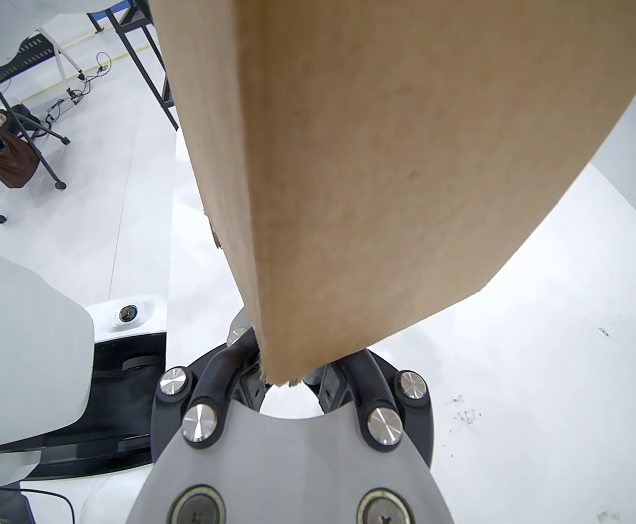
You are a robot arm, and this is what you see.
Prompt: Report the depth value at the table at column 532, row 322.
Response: 25.2 cm.

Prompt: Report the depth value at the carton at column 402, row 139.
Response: 3.5 cm.

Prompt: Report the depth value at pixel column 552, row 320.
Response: 25.1 cm.

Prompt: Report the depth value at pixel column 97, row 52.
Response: 217.1 cm.

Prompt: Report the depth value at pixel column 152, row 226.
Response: 111.8 cm.

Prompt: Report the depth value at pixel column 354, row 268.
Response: 4.8 cm.

